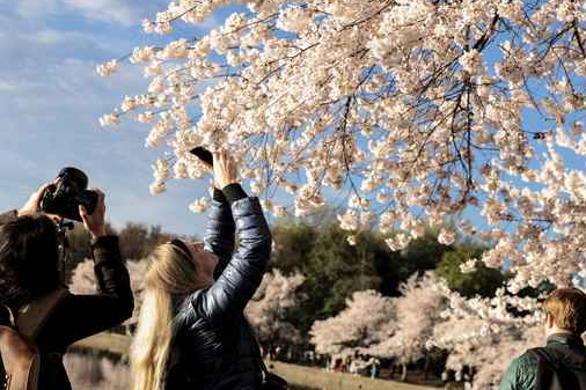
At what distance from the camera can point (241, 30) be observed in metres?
6.49

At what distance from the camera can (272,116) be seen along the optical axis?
6.09m

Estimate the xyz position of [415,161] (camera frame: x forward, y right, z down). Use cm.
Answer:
(677, 89, -24)

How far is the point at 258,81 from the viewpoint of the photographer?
6.34 m

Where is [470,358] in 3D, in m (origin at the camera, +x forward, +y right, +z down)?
(38.60, 7.44, 6.83)

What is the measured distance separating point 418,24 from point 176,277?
3133 mm

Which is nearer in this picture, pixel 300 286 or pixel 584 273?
pixel 584 273

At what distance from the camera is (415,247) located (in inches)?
1991

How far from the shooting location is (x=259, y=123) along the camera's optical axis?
20.7 feet

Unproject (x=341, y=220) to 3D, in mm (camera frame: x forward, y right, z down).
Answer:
(7273, 377, 200)

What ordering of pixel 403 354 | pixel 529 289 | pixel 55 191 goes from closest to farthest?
pixel 55 191
pixel 529 289
pixel 403 354

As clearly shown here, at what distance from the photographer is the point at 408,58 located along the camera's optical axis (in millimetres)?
6063

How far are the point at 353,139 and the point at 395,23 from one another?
139 cm

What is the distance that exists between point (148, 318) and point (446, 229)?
483cm

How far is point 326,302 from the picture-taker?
1993 inches

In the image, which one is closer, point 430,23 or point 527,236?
point 430,23

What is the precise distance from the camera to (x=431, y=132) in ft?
21.4

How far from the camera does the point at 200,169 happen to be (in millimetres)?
6938

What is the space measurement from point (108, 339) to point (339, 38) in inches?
1585

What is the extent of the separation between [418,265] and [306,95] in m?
46.5

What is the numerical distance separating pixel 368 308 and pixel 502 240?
39186mm

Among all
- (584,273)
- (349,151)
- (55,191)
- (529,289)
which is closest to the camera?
(55,191)
